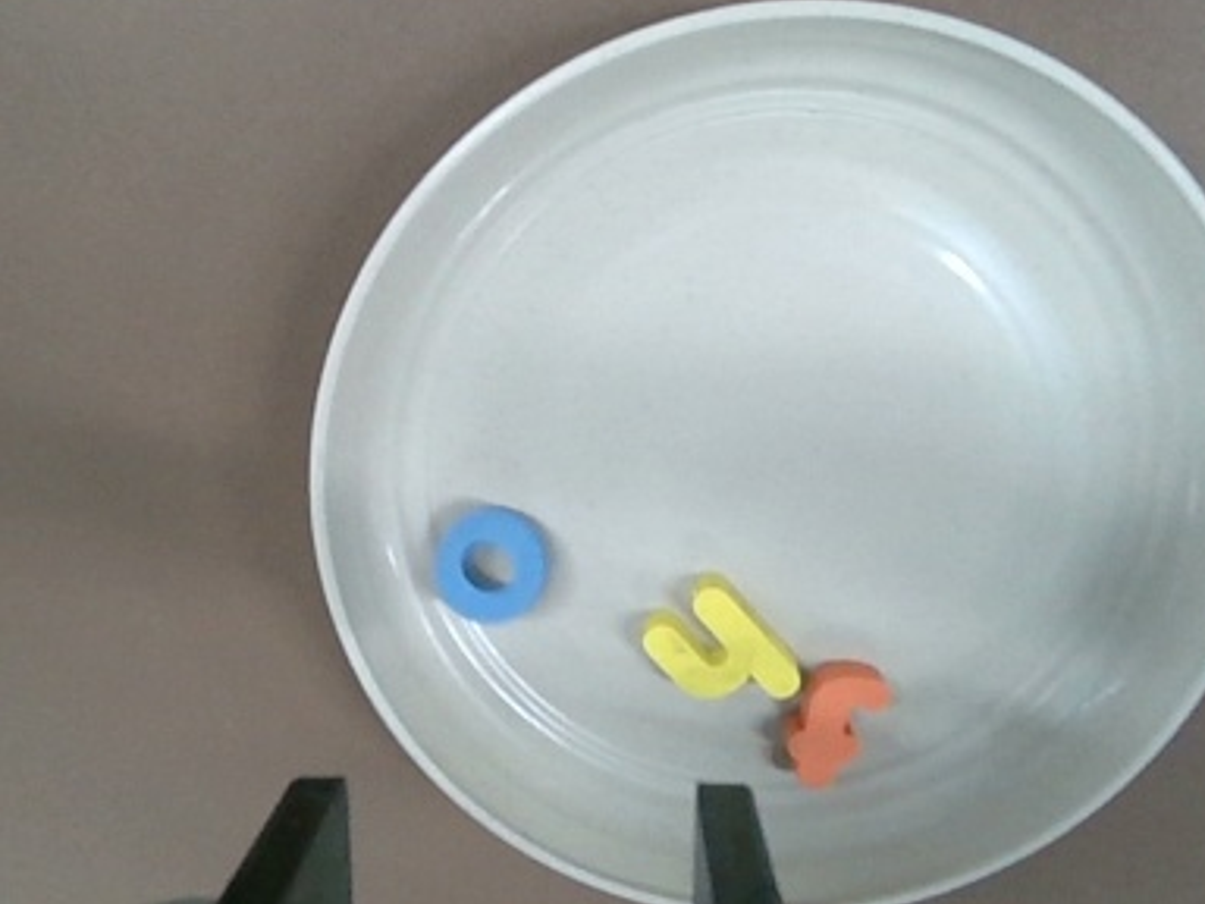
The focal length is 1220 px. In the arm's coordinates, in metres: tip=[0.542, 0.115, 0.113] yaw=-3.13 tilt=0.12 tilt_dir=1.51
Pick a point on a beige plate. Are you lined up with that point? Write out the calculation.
Beige plate: pixel (851, 277)
Spot straight below the gripper: (558, 557)
Gap right in the picture ≈ 0.063 m
Gap up in the picture ≈ 0.062 m
Picture right, in the arm's axes = (cos(yaw), sin(yaw)) = (cos(-3.13), sin(-3.13)) = (-1.000, -0.012)
Picture up, in the arm's axes = (-sin(yaw), cos(yaw)) = (0.012, -1.000)
Move = gap right × picture right + gap up × picture up = 0.063 × (-1.000, -0.012) + 0.062 × (0.012, -1.000) = (-0.062, -0.063) m
Goal = tip + move = (0.542, 0.115) + (-0.062, -0.063) = (0.480, 0.052) m
Length of the move = √((-0.062)² + (-0.063)²) = 0.088 m
Lined up (within 0.02 m)? 0.088 ≥ 0.02, so no
